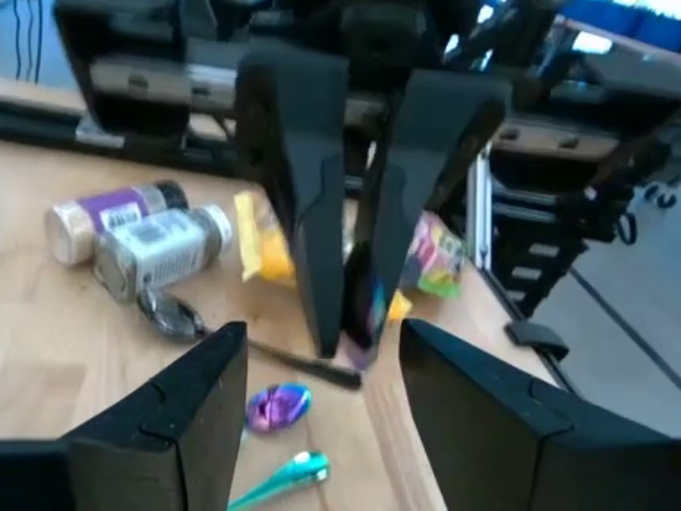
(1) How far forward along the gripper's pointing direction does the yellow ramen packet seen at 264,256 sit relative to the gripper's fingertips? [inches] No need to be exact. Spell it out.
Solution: nine inches
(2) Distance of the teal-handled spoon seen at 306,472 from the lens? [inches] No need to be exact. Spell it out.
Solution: eleven inches
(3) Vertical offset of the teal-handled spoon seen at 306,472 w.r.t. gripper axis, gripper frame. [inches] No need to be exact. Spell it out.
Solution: down by six inches
